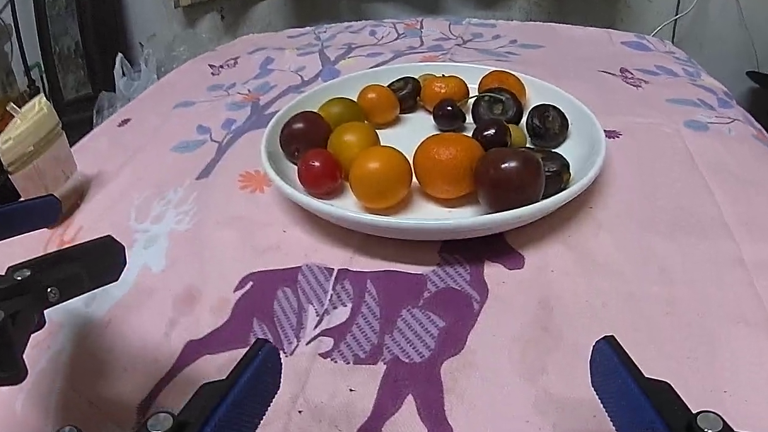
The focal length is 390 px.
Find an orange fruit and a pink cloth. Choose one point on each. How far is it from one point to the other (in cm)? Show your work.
Orange fruit: pixel (446, 159), depth ≈ 22.4 cm
Pink cloth: pixel (698, 250), depth ≈ 20.6 cm
Offset across the image ≈ 16.9 cm
Depth offset = 22.4 − 20.6 = 1.8 cm
Total distance = √(offset across the image² + depth offset²) = √(16.9² + 1.8²) = 17.0 cm
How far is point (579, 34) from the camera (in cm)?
57.0
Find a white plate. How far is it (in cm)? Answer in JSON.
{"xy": [411, 227], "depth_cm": 18.8}
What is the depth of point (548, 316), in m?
0.18
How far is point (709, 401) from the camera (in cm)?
13.6
